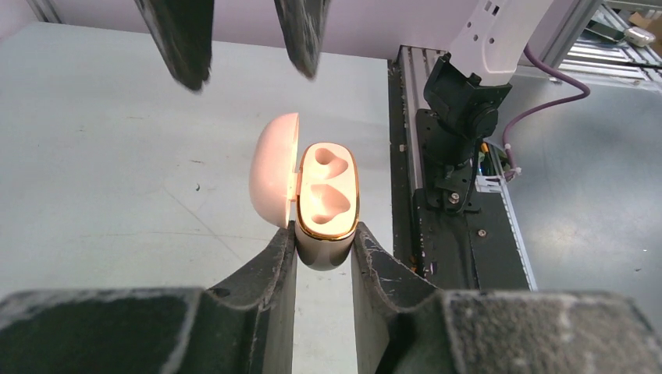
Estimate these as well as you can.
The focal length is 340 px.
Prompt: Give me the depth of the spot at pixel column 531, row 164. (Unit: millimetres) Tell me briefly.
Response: Maybe 502 mm.

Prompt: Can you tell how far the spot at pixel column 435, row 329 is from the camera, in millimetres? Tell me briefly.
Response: Around 43 mm.

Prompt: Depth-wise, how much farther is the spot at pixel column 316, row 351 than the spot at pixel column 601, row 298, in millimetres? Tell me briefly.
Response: I'd say 286 mm.

